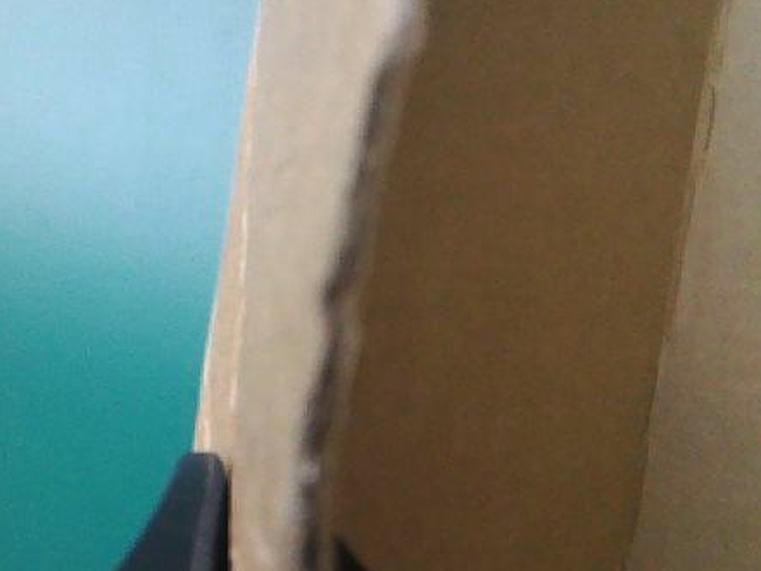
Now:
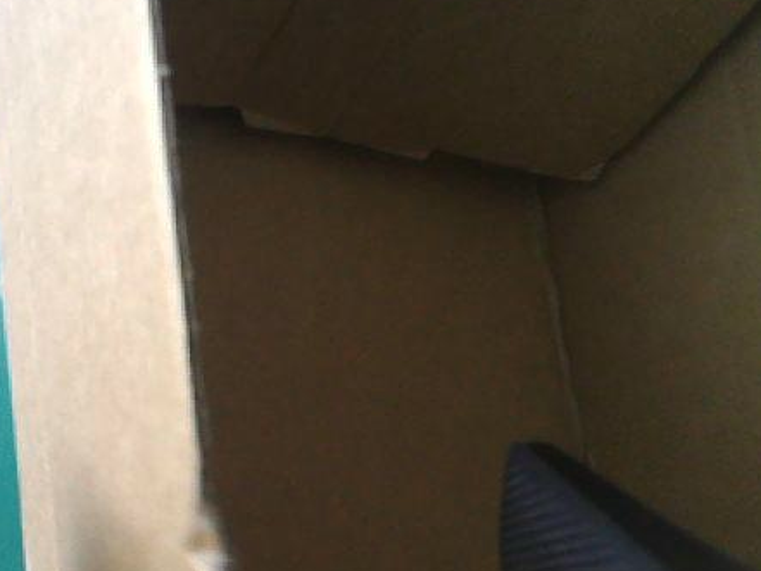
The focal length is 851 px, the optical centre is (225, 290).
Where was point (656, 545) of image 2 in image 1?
on the gripper
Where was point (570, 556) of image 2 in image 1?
on the gripper
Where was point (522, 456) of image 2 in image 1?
on the gripper
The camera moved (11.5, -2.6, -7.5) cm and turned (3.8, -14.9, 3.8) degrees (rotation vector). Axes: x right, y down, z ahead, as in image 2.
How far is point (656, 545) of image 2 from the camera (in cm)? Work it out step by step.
In image 1: it moves with the camera, so can't triangulate
Depth by eye ≈ 8.8 cm
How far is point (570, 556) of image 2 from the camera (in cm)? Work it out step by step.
In image 1: it moves with the camera, so can't triangulate
Depth by eye ≈ 9.8 cm
